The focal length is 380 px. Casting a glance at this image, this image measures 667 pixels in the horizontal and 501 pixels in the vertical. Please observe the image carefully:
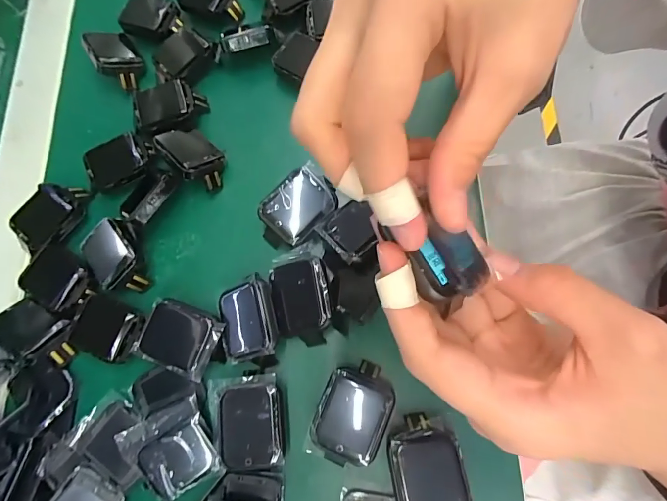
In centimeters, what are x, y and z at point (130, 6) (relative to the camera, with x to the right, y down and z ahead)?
(-15.2, -18.3, 28.2)

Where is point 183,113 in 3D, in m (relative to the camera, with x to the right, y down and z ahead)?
(-0.101, -0.092, 0.254)

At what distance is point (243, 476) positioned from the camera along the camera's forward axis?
0.662ft

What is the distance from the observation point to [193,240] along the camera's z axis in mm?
248

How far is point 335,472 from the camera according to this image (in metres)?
0.205

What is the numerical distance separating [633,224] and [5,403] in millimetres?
468

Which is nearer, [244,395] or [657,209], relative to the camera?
[244,395]

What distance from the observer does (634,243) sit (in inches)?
12.04

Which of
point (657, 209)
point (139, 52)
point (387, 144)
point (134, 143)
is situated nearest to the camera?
point (387, 144)

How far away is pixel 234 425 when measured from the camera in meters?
0.199

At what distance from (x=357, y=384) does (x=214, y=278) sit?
110 millimetres

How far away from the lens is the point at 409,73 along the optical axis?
0.349 ft

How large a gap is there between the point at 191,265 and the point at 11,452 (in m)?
0.139

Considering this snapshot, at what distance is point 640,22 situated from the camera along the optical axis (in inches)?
9.47

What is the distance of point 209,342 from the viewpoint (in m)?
0.214

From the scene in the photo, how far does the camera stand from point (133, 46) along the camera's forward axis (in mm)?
287

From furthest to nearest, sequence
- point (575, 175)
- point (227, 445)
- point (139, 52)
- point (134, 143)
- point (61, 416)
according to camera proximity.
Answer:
point (575, 175) > point (139, 52) > point (134, 143) > point (61, 416) > point (227, 445)

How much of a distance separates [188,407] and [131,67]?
0.238 m

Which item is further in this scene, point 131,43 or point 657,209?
point 657,209

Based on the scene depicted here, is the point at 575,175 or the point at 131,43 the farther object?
the point at 575,175

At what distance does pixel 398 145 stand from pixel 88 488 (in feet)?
0.787

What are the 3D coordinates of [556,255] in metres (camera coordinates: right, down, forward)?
(0.196, 0.005, 0.331)

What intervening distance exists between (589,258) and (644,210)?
6.3 centimetres
